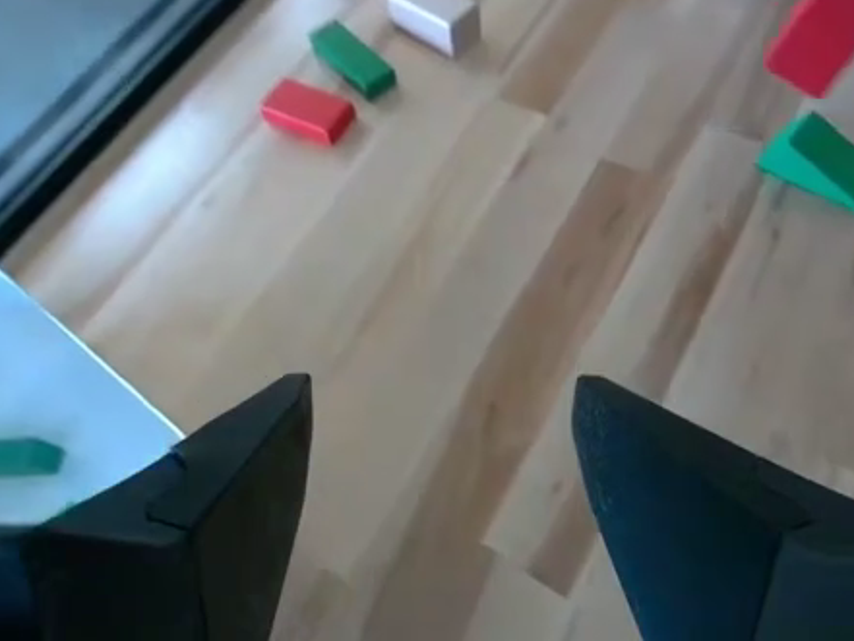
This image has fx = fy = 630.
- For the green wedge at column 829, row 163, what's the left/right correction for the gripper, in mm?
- right by 222 mm
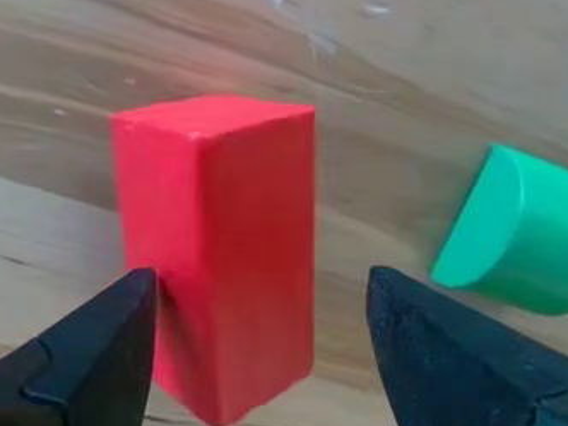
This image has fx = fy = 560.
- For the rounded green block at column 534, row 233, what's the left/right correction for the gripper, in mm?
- right by 62 mm
